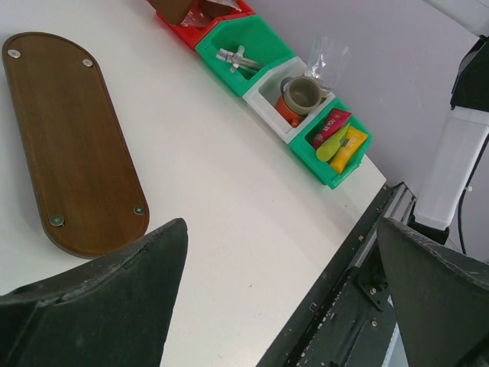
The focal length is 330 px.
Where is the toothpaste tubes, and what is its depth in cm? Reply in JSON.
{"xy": [332, 128], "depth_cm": 67.2}
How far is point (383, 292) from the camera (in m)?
0.575
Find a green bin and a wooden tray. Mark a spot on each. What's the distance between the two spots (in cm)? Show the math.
Green bin: pixel (318, 173), depth ≈ 62.1 cm
Wooden tray: pixel (67, 138), depth ≈ 36.3 cm
Difference across the image ≈ 30.6 cm
Depth difference = 62.1 − 36.3 = 25.8 cm
Straight-line distance = √(difference across the image² + depth difference²) = √(30.6² + 25.8²) = 40.0 cm
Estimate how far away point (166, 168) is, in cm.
45.2
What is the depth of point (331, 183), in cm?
62.1
